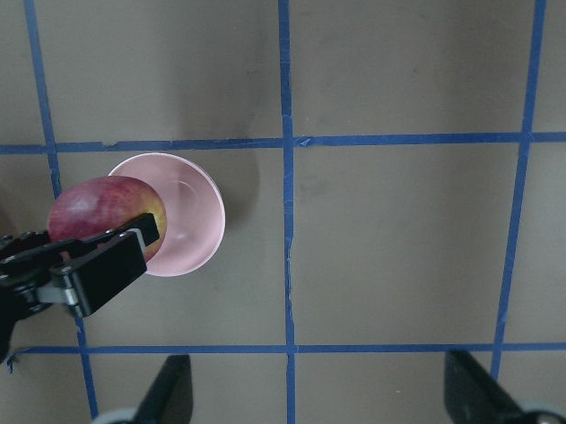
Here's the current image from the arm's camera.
Taking depth into account, pixel column 178, row 237 and pixel column 219, row 39 are 20.4 cm apart.
The estimated depth of pixel column 540, row 203 from the camera is 42.6 cm.
Pixel column 540, row 203 and pixel column 544, row 378 are 21.3 cm apart.
